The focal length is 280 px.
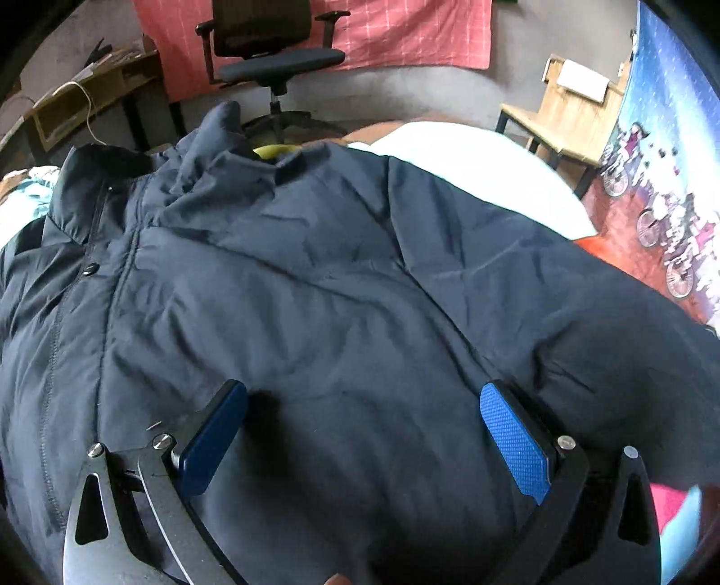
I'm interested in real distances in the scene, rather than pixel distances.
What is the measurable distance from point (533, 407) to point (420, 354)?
6.0cm

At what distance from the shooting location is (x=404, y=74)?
1145 millimetres

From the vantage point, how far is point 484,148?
0.234 meters

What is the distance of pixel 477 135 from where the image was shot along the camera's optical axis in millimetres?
243

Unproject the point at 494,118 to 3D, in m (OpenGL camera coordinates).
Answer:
(0.908, 1.265, -1.406)

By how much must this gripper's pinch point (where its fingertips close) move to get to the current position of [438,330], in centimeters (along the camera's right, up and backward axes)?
(3.8, 2.1, -0.2)

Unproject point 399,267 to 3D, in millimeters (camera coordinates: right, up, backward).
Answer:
(22, 21, -155)

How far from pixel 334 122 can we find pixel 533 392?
5.411 feet

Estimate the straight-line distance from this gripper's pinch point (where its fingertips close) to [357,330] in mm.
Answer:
22

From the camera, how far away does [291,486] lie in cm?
9.2

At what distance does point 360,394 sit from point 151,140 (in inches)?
71.70

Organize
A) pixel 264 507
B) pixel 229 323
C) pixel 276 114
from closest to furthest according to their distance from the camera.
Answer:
pixel 264 507 → pixel 229 323 → pixel 276 114

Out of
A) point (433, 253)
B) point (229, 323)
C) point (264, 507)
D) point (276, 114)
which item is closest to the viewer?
point (264, 507)

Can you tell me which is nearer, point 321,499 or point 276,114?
point 321,499

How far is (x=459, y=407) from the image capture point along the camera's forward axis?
11.4 cm

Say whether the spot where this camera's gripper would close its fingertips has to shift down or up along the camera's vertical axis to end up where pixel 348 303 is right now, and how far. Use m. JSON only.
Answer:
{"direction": "up", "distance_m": 0.035}

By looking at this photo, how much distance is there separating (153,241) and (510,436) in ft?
0.760

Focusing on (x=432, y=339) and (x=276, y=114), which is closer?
(x=432, y=339)

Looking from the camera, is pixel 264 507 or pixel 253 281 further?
pixel 253 281

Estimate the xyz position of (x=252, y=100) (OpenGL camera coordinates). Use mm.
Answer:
(-582, 1087, -1093)

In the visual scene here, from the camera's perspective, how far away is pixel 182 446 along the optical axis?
6.3 centimetres

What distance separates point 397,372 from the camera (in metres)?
0.123

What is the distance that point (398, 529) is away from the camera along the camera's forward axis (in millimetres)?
84

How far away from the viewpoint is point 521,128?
0.652 metres

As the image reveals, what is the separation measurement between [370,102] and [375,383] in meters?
1.659

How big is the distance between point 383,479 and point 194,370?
0.102 metres

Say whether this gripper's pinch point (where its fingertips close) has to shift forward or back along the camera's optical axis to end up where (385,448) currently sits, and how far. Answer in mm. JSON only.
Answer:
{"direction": "back", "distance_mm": 25}
